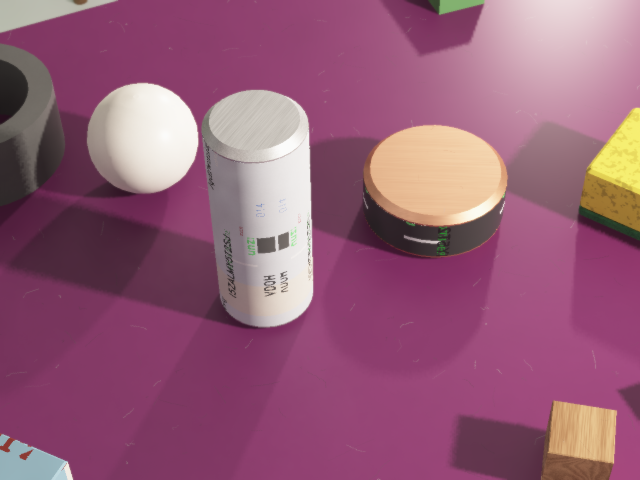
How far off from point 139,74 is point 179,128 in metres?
0.133

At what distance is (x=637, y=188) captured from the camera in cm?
70.2

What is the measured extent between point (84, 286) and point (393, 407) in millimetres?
195

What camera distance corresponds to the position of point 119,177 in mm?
724

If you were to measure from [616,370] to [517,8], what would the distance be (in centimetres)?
32.6

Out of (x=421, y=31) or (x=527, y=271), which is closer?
(x=527, y=271)

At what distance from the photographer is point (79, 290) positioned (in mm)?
705

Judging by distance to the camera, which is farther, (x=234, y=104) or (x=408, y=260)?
(x=408, y=260)

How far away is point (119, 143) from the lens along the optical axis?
71.1cm

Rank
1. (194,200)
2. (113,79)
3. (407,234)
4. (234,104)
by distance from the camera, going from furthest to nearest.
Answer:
1. (113,79)
2. (194,200)
3. (407,234)
4. (234,104)

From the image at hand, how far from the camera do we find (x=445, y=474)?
24.30 inches

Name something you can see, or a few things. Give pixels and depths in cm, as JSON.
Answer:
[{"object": "cube", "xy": [579, 443], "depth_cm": 59.2}]

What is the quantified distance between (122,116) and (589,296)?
0.947 ft

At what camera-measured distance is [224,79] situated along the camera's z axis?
833 millimetres

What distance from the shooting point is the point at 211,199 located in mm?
627

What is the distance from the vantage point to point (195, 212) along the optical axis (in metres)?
0.746

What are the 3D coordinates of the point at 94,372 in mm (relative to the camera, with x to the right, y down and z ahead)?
(-123, 72, 664)

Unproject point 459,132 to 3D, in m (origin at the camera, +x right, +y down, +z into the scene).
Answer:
(0.085, -0.065, 0.741)
